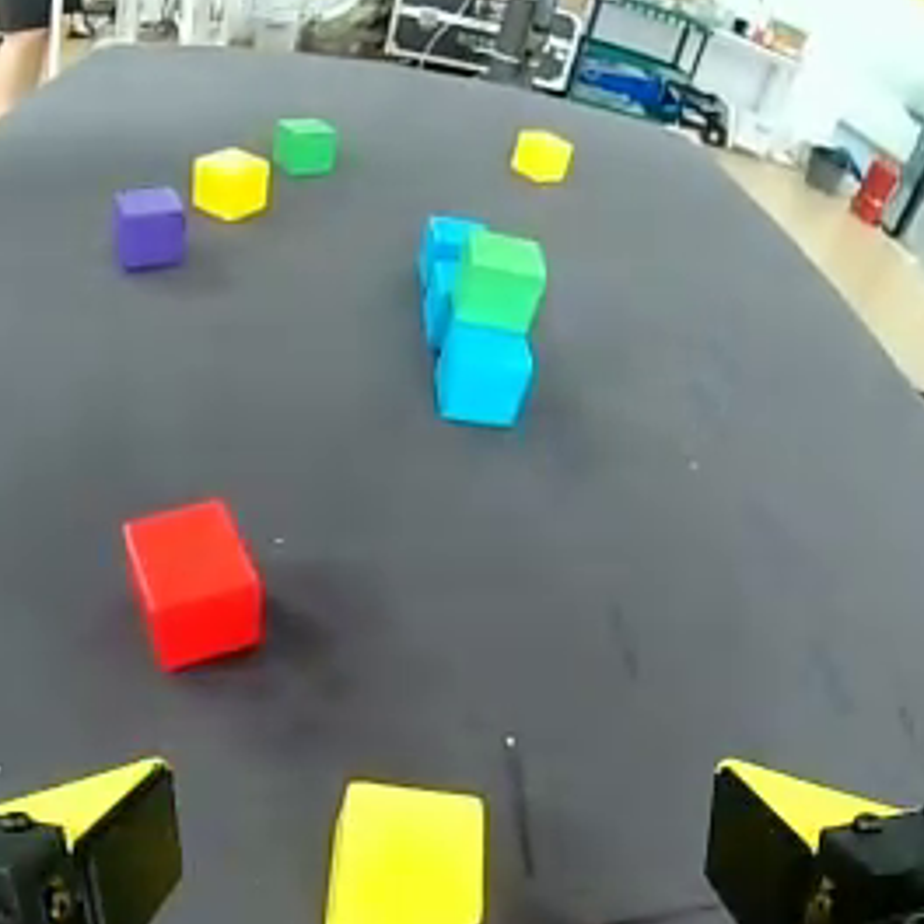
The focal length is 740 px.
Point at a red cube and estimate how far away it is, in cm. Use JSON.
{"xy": [194, 575], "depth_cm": 17.6}
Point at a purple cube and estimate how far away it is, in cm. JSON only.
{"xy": [148, 215], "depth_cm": 30.0}
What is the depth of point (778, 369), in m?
0.397
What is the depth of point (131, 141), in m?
0.426
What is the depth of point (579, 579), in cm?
24.8
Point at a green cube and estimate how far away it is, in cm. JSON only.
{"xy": [505, 274], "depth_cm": 26.6}
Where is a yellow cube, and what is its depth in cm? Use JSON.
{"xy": [404, 845], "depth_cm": 14.2}
